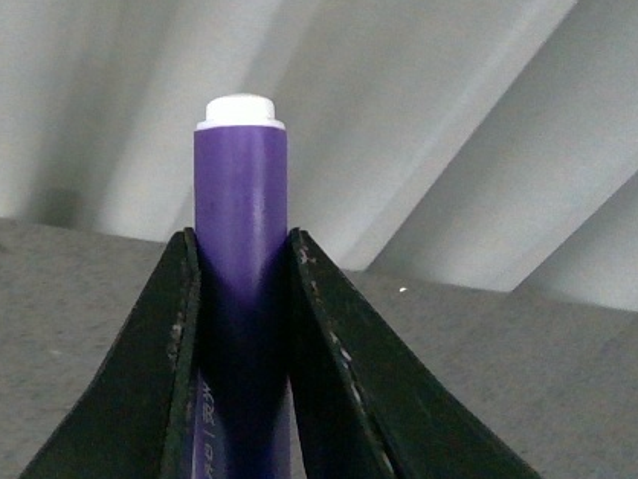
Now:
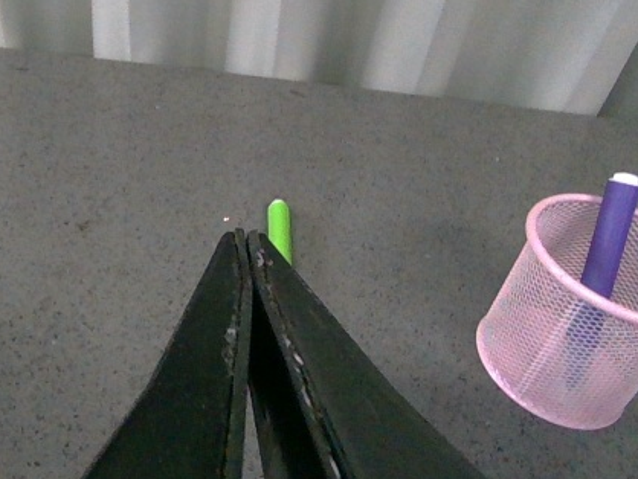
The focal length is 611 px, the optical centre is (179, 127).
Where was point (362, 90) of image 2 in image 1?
[94, 235]
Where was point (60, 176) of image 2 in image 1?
out of view
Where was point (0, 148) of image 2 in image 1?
out of view
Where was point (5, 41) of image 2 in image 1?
out of view
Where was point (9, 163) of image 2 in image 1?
out of view
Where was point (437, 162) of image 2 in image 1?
hidden
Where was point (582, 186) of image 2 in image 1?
hidden
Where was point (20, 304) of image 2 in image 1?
out of view
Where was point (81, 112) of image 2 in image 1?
out of view
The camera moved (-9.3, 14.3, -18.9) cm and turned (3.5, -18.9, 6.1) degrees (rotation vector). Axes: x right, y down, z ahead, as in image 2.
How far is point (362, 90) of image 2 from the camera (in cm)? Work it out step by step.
Match in image 1: (94, 235)
Lens distortion: small
Without the rotation = (94, 235) rotated by (-3.5, 18.9, -6.1) degrees = (312, 273)
Shift in y = 273 - 90 = 183 px
Pixels from centre = 273 - 127 = 146 px
Depth = (focal length * move down - pixels from centre * move ahead) / shift = (611 * 14.3 - 146 * (-18.9)) / 183 = (8737.3 - (-2759.4)) / 183 = 11496.7 / 183 = 62.8 cm
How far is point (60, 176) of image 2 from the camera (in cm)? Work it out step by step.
Match in image 1: out of view, so can't triangulate
Depth ~ 48.6 cm
